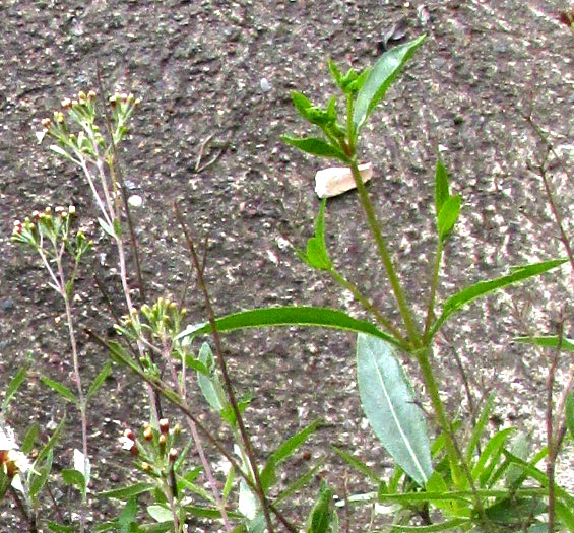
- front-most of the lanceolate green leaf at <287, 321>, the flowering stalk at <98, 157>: lanceolate green leaf
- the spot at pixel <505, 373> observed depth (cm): 69.5
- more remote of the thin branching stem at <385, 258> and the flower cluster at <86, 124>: flower cluster
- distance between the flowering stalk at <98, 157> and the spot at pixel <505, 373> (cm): 25.2
